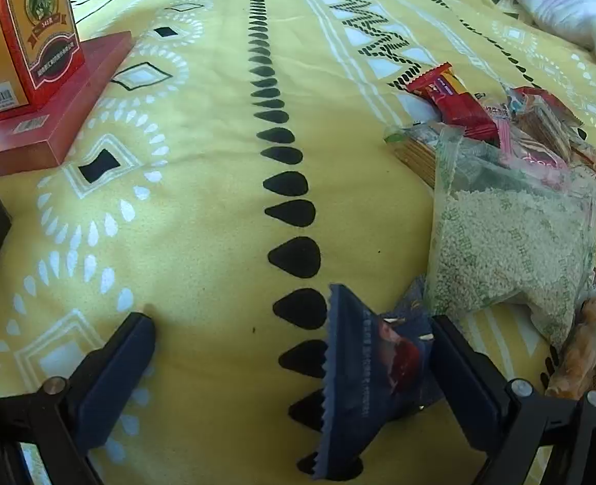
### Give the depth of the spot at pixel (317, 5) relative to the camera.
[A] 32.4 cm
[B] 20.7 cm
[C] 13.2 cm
A

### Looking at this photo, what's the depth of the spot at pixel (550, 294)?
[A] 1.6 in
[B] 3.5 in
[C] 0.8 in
B

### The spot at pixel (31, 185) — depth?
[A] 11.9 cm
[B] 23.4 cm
A

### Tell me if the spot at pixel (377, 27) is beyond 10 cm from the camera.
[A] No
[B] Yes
B

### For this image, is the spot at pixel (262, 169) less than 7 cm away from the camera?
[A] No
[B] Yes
A

